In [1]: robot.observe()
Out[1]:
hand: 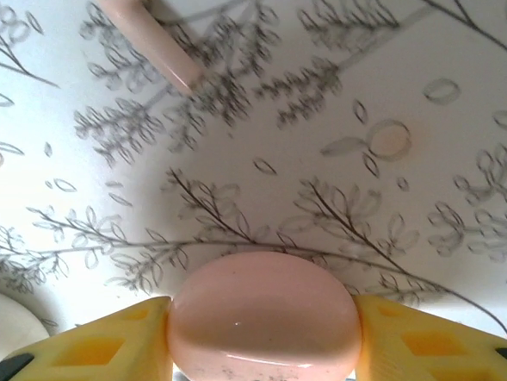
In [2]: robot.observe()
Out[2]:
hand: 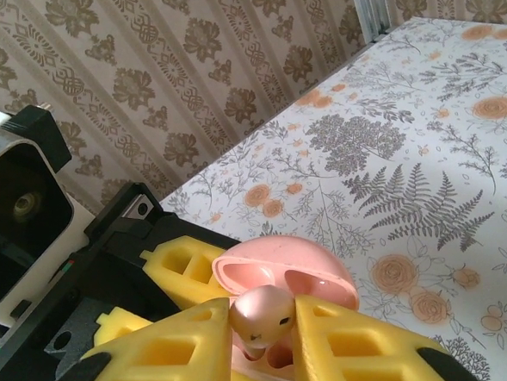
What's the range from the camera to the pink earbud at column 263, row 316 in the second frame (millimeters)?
79 mm
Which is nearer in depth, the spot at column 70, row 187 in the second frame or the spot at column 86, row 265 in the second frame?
the spot at column 86, row 265 in the second frame
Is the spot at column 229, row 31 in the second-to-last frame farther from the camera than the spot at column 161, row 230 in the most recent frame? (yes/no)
no
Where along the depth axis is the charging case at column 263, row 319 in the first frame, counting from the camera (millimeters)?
69 mm
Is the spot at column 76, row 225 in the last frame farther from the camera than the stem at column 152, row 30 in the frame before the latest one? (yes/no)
yes
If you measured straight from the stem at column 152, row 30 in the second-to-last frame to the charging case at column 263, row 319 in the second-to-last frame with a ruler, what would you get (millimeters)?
61 mm
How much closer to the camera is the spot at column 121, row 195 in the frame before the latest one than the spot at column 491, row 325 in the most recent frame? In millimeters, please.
163 mm
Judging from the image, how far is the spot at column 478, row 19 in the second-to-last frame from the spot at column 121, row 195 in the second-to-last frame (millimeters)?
84 mm
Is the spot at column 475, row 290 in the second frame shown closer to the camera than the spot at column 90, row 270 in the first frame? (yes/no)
no
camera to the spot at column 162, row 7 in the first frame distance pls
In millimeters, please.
63 mm
